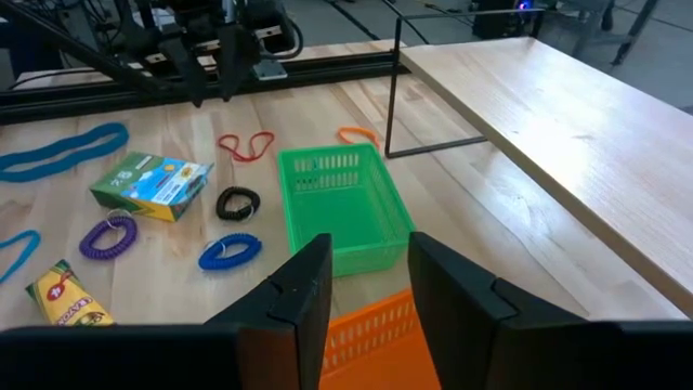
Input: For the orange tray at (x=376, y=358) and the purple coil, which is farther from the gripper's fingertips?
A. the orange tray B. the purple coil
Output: B.
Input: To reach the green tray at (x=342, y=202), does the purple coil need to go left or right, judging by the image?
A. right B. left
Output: A.
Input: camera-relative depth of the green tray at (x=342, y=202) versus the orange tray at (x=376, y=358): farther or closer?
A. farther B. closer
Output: A.
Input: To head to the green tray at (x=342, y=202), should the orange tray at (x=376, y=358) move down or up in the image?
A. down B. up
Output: B.
